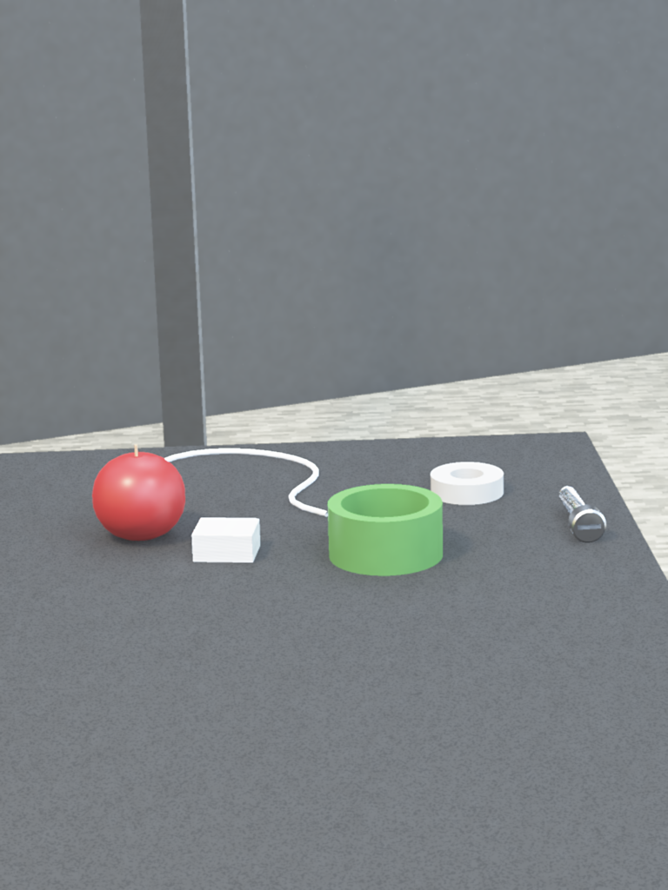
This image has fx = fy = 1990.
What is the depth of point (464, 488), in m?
1.833
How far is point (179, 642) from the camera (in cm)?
154.6
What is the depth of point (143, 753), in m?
1.364
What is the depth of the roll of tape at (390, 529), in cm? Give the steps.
True span: about 9.6 cm
Opposite edges: (329, 529), (442, 529)
Apparent span = 442 - 329 = 113 px
Distance from the camera = focal length * true span / apparent span = 1990 * 9.6 / 113 = 169.1 cm
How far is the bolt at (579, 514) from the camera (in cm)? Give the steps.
True span: about 2.5 cm
Opposite edges: (568, 525), (589, 505)
Apparent span = sqrt((589 - 568)^2 + (525 - 505)^2) = 29 px
Distance from the camera = focal length * true span / apparent span = 1990 * 2.5 / 29 = 171.6 cm
